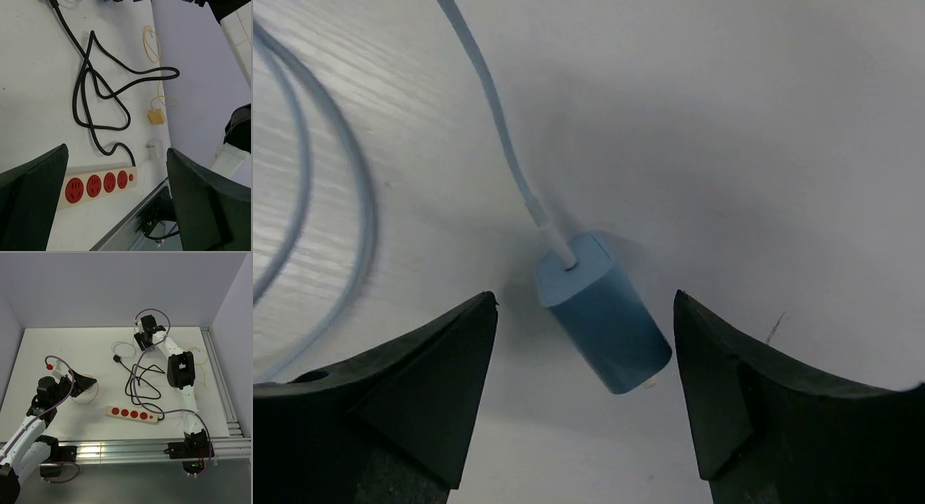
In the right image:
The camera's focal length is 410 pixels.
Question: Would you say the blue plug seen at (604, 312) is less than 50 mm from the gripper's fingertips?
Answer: yes

